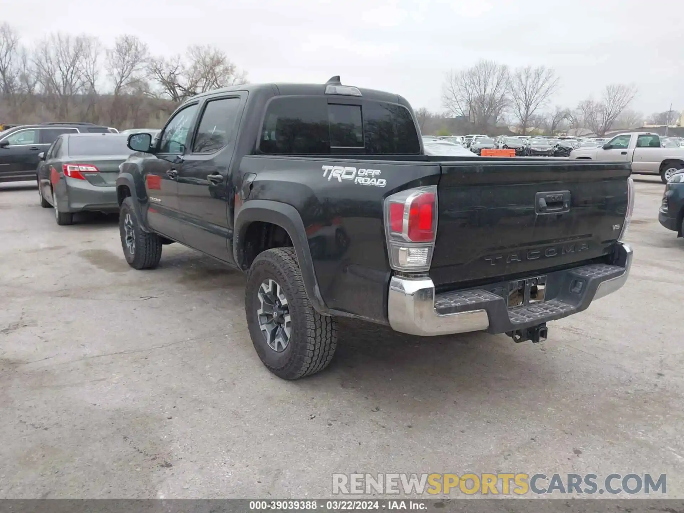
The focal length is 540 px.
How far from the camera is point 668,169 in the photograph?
18.1 meters

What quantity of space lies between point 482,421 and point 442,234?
4.16ft

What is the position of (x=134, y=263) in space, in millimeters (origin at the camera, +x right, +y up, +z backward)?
(-2537, -85, -6586)

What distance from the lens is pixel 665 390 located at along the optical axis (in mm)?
3670

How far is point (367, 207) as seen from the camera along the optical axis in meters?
2.90

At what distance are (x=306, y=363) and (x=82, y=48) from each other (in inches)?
2501

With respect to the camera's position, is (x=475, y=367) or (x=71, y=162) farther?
(x=71, y=162)

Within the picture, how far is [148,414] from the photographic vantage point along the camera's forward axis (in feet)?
10.9

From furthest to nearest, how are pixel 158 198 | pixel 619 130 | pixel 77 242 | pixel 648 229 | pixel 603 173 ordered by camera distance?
pixel 619 130 > pixel 648 229 > pixel 77 242 > pixel 158 198 > pixel 603 173

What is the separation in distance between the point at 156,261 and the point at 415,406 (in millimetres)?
4226

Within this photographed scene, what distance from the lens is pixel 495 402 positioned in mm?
3514

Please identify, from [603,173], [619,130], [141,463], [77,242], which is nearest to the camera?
[141,463]

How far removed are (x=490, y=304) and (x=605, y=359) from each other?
1.83 m

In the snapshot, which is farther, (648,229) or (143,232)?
(648,229)

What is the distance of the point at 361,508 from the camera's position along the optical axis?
2545 mm

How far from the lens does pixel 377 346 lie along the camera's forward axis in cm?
438

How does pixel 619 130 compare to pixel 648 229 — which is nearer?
pixel 648 229

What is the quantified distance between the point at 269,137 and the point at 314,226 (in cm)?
122

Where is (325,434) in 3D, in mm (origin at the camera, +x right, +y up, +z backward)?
(-96, -1029, -3115)

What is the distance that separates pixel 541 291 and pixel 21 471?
124 inches

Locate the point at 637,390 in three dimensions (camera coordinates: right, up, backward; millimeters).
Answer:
(2017, -914, -3672)

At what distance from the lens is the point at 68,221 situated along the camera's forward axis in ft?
31.5

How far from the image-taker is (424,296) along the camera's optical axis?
2730 millimetres
